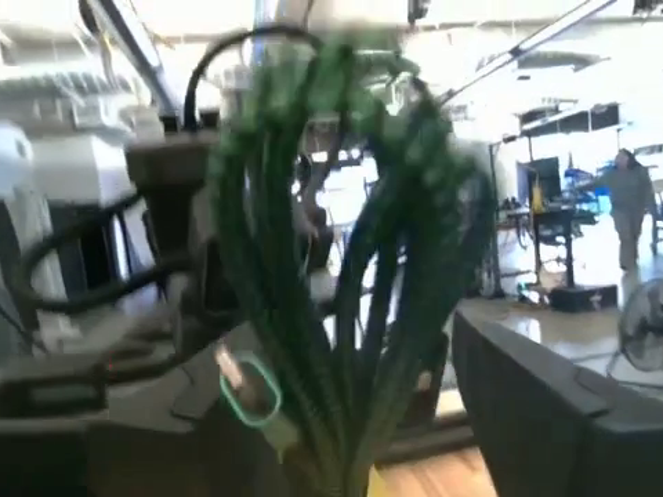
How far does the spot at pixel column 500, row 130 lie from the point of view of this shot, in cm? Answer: 478.3 centimeters
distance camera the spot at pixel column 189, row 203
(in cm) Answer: 22.5 centimeters
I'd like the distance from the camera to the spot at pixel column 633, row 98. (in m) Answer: 4.615 meters
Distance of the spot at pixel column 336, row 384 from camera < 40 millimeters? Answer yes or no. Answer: no
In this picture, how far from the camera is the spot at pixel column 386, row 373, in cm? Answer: 8.6 centimeters
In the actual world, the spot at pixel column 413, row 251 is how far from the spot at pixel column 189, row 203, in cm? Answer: 16.8 centimeters
